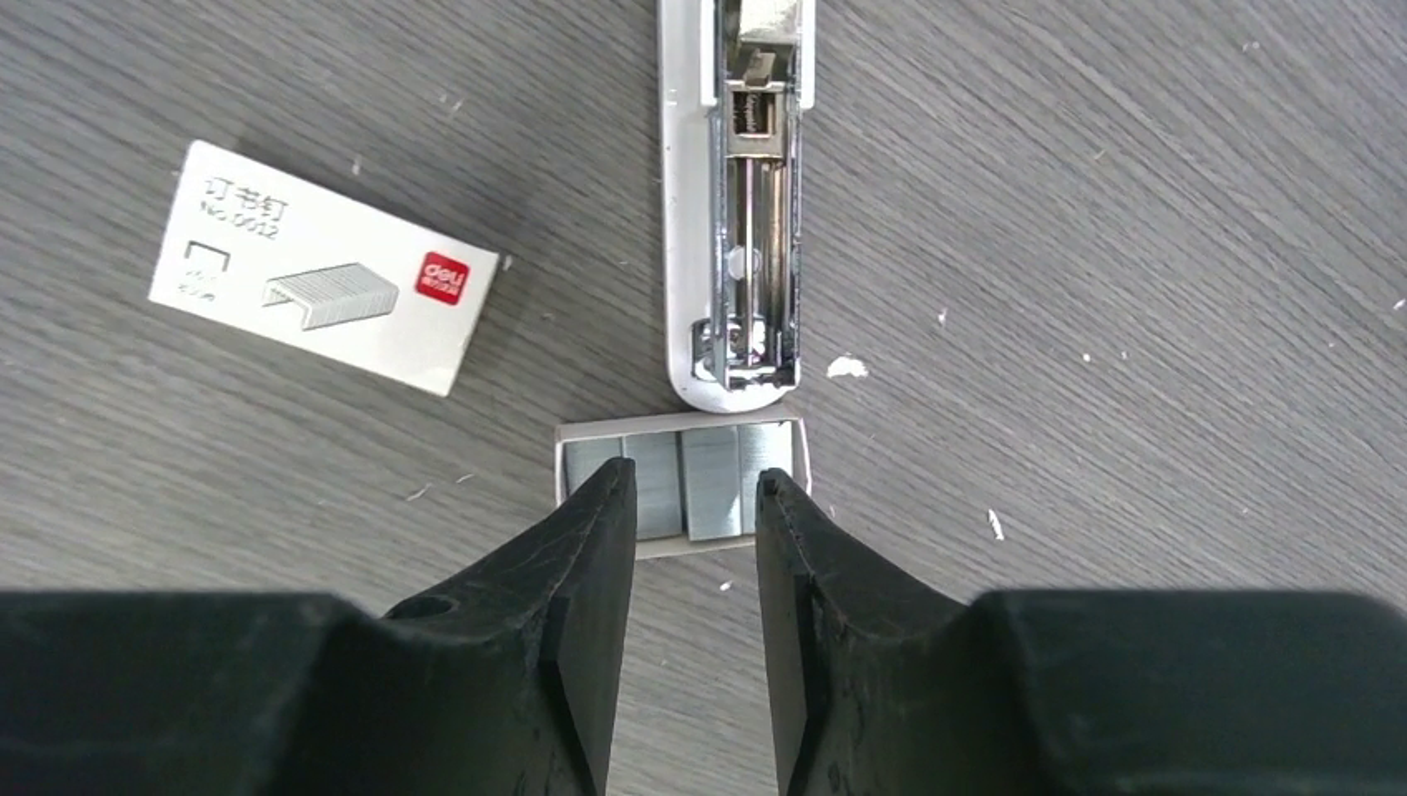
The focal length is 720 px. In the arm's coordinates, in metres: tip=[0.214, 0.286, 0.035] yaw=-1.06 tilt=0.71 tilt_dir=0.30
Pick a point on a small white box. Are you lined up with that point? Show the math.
Small white box: at (291, 264)
Going straight down, the gripper lands at: (681, 460)
Gap right in the picture ≈ -0.074 m
Gap up in the picture ≈ 0.044 m
Picture right, in the arm's axes = (cos(yaw), sin(yaw)) = (cos(-1.06), sin(-1.06)) = (0.489, -0.872)
Picture up, in the arm's axes = (-sin(yaw), cos(yaw)) = (0.872, 0.489)
Move = gap right × picture right + gap up × picture up = -0.074 × (0.489, -0.872) + 0.044 × (0.872, 0.489) = (0.002, 0.086) m
New position = tip + move = (0.214, 0.286) + (0.002, 0.086) = (0.216, 0.372) m
Distance to move = √(0.002² + 0.086²) = 0.086 m
Lined up (within 0.02 m)? 0.086 ≥ 0.02, so no
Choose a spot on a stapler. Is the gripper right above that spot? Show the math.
Stapler: at (735, 42)
Going straight down, the gripper lands at: (681, 460)
Gap right in the picture ≈ 0.006 m
Gap up in the picture ≈ 0.082 m
Picture right, in the arm's axes = (cos(yaw), sin(yaw)) = (cos(-1.06), sin(-1.06)) = (0.489, -0.872)
Picture up, in the arm's axes = (-sin(yaw), cos(yaw)) = (0.872, 0.489)
Move = gap right × picture right + gap up × picture up = 0.006 × (0.489, -0.872) + 0.082 × (0.872, 0.489) = (0.074, 0.035) m
New position = tip + move = (0.214, 0.286) + (0.074, 0.035) = (0.288, 0.321) m
Distance to move = √(0.074² + 0.035²) = 0.082 m
Lined up (within 0.02 m)? 0.082 ≥ 0.02, so no
